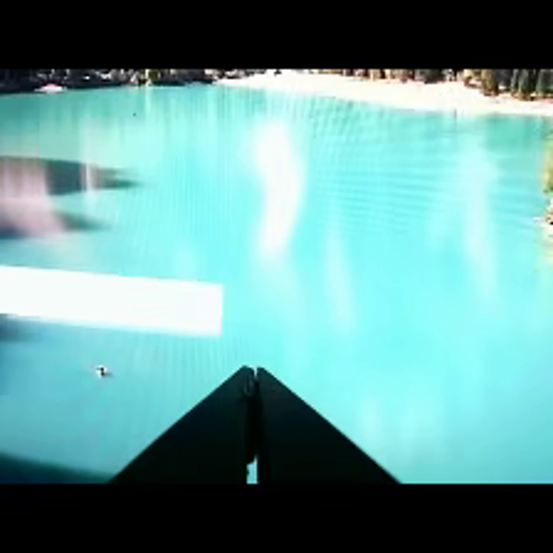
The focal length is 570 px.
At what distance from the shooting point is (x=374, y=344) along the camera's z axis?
370 millimetres

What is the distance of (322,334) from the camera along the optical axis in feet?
1.23

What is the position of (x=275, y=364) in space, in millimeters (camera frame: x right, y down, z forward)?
(24, 38, 379)

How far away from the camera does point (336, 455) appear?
0.358 feet

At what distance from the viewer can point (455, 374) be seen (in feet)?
1.19

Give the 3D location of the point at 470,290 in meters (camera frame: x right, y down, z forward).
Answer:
(0.146, -0.011, 0.359)

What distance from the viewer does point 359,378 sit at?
1.219ft

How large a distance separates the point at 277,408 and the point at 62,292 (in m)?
0.30

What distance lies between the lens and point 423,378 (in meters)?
0.37

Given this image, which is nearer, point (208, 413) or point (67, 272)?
point (208, 413)

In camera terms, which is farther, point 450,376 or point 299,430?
point 450,376

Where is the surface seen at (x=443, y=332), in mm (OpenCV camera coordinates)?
(130, 16, 363)

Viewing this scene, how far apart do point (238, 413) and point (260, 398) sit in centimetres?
1.2

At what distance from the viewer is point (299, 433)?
119mm

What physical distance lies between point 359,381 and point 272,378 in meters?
0.23

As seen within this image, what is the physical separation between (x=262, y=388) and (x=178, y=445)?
39 millimetres

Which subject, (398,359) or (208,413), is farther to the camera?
(398,359)

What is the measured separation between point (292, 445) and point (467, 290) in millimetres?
283

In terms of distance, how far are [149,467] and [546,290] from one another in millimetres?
327

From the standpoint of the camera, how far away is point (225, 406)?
134 mm

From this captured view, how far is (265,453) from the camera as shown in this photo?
0.438ft
